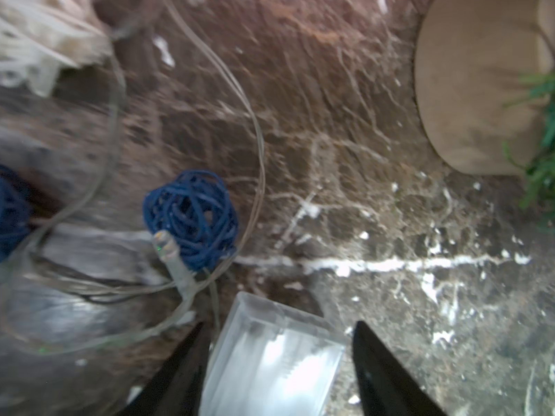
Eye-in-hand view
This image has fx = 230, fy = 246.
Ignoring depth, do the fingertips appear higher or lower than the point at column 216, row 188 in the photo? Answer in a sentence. The fingertips are lower in the photo.
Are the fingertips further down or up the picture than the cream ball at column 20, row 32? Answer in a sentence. The fingertips are further down in the picture.
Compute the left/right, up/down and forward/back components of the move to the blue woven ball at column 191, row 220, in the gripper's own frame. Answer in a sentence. The gripper should go 32 mm to the left, 45 mm up and 10 mm forward.
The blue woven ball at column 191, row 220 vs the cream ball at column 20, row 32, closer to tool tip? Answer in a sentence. The blue woven ball — that one's closer.
